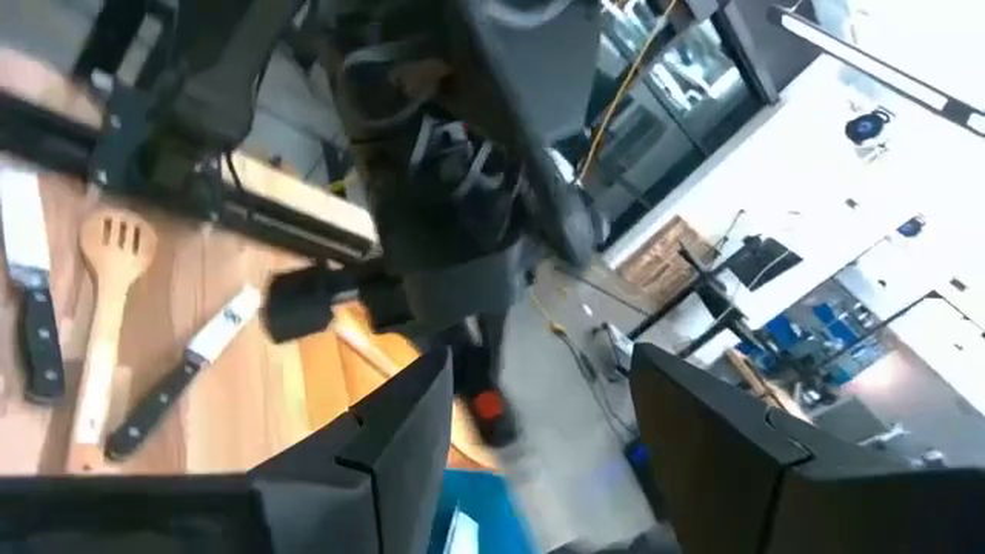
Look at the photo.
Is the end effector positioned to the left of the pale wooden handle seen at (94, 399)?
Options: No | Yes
No
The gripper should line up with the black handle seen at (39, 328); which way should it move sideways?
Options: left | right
left
